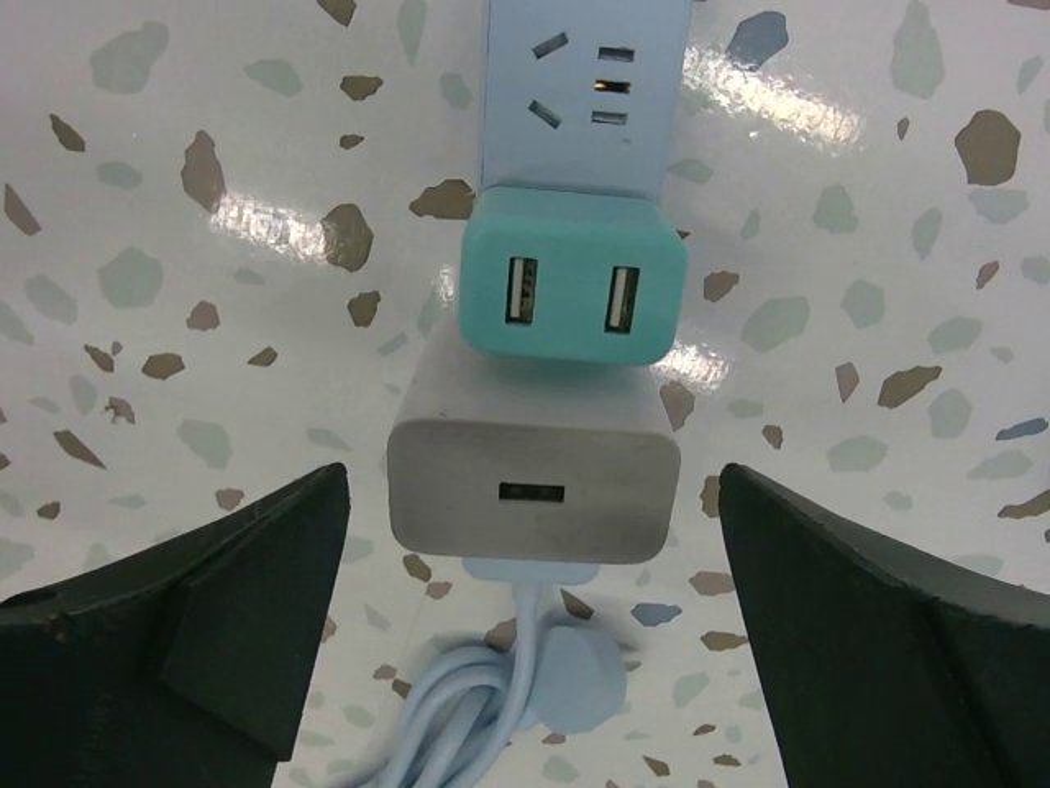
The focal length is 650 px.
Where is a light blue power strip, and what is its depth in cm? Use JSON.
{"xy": [583, 74], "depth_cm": 14.2}
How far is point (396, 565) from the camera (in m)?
0.236
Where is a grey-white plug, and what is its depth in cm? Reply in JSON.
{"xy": [534, 485], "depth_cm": 12.0}
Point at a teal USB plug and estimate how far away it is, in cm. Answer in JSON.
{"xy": [568, 288], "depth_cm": 11.4}
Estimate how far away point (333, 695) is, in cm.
26.8
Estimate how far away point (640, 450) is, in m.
0.117
